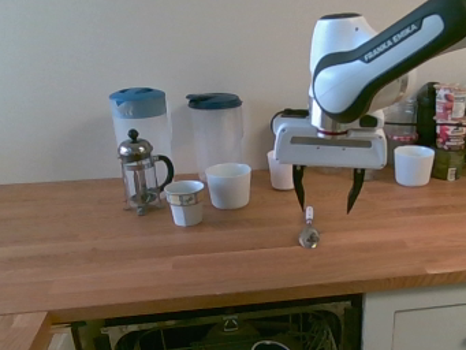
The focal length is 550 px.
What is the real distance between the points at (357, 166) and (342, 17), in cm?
25.4
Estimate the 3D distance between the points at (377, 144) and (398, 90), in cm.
13.8
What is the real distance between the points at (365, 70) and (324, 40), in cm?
15.2
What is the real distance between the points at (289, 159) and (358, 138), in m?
0.13
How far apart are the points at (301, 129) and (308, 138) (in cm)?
2.2
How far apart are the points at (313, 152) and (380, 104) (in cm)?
18.7
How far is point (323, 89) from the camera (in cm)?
76.7
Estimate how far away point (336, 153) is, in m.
0.96
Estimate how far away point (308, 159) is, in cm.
97.1
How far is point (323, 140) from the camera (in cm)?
95.4
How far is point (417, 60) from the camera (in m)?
0.69
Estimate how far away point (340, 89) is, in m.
0.75
